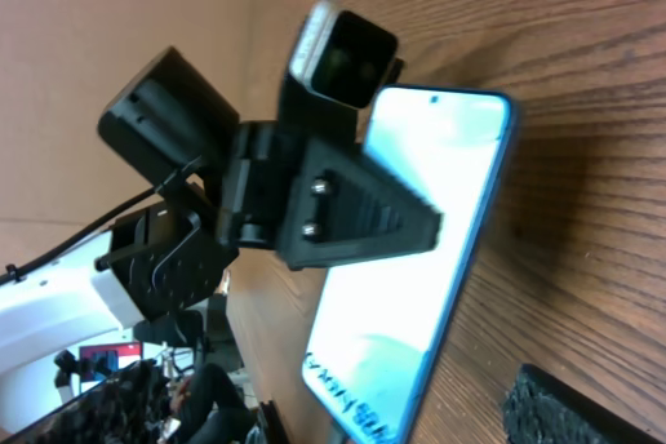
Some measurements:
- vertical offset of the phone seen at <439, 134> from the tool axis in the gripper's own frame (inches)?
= 1.5 up
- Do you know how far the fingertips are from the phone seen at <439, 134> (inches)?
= 4.2
